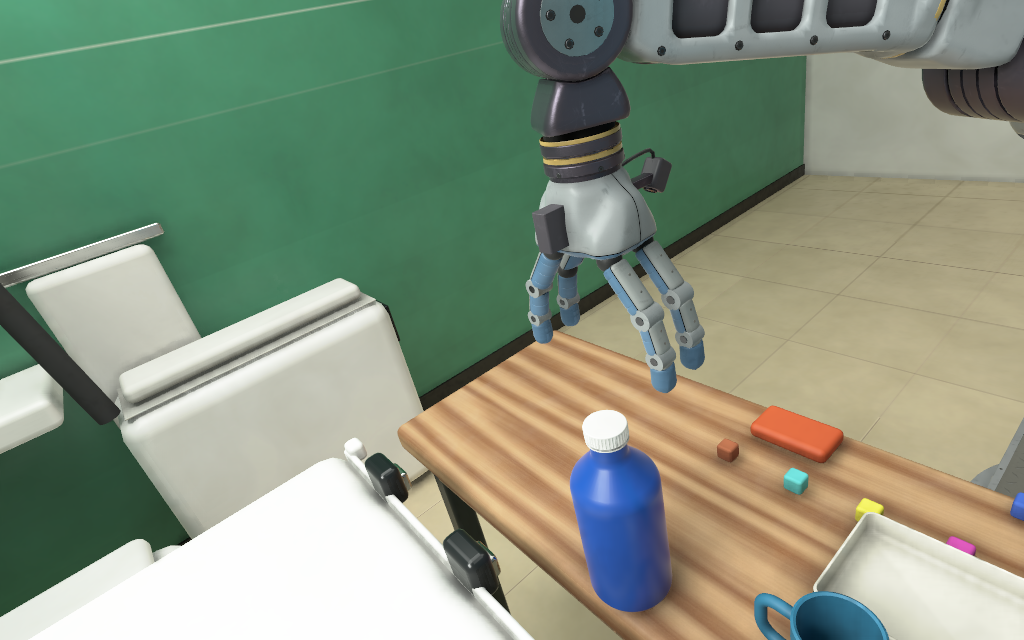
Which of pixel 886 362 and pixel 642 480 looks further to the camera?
pixel 886 362

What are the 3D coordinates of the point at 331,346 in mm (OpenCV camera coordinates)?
(-539, 79, 1631)

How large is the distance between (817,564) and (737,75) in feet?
10.763

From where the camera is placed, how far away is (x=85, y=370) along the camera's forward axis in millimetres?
1485

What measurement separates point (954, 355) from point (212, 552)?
235.0cm

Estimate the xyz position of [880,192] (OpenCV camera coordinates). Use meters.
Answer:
(2.295, -0.794, 3.399)

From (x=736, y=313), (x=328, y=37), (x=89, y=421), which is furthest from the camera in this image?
(x=736, y=313)

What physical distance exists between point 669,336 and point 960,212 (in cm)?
187.2

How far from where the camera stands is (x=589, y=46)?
0.337 metres

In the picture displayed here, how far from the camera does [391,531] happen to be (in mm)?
656

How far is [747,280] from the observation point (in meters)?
2.775

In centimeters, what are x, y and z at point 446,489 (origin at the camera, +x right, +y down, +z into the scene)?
(-11.8, 30.6, 98.4)

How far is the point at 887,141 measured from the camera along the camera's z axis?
11.477 feet

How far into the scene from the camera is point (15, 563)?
1577 mm

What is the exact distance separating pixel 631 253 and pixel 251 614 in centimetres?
265.8

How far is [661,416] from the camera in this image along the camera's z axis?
32.85 inches

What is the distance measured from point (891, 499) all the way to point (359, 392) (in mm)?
1433

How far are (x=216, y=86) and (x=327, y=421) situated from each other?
41.23 inches

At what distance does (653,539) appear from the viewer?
530mm

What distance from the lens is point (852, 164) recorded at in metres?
3.714

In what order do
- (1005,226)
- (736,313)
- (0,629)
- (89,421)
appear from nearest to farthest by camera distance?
(0,629) < (89,421) < (736,313) < (1005,226)

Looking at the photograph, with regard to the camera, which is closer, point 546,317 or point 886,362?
point 546,317

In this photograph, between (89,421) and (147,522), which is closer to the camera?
(89,421)
